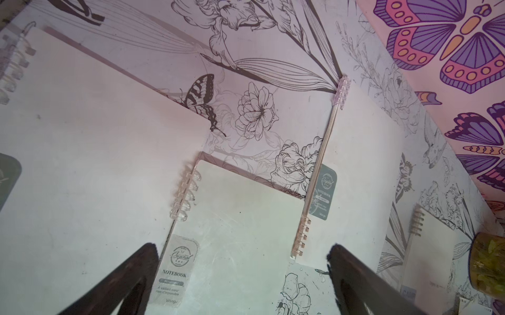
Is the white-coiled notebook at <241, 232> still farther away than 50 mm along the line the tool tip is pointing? yes
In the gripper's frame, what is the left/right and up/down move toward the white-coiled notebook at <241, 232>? left 4 mm, then down 81 mm
